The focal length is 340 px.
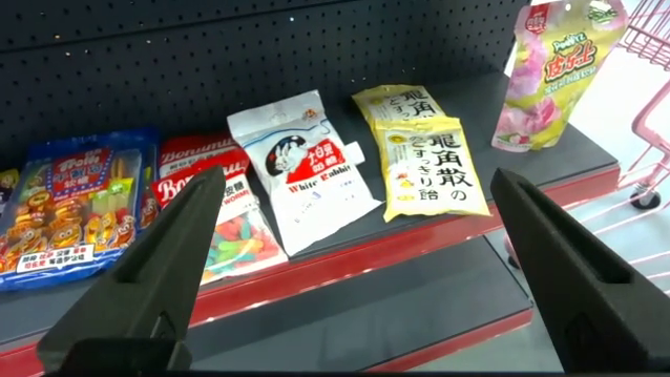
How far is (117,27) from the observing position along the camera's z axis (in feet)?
1.40

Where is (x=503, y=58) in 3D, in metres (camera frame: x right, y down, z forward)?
(0.321, -0.248, 0.659)

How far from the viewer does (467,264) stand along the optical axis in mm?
807

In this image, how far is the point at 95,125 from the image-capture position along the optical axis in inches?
19.52

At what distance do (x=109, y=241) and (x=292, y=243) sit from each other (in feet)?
0.67

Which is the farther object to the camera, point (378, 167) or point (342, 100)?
point (342, 100)

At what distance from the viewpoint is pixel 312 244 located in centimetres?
40.8

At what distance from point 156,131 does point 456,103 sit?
1.624ft

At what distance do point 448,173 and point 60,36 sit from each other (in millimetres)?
509

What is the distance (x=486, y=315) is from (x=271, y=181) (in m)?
0.58

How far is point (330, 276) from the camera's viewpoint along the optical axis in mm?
418

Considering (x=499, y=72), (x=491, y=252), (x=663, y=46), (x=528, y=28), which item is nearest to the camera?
(x=528, y=28)

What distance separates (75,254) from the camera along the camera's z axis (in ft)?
1.21

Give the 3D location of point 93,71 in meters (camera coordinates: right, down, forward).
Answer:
(-0.317, -0.153, 0.450)

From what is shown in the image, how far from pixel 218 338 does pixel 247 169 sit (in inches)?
17.31

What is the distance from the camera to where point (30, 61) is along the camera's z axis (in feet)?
1.38

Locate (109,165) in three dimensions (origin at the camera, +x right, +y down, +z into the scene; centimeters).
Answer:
(-30.2, -3.1, 45.7)

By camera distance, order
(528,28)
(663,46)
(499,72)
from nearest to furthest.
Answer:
(528,28) < (663,46) < (499,72)

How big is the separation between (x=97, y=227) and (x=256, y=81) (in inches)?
11.70

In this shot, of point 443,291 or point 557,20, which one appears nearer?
point 557,20

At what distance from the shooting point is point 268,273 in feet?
1.27

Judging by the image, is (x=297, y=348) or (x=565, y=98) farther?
(x=297, y=348)

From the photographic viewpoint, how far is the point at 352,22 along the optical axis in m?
0.52
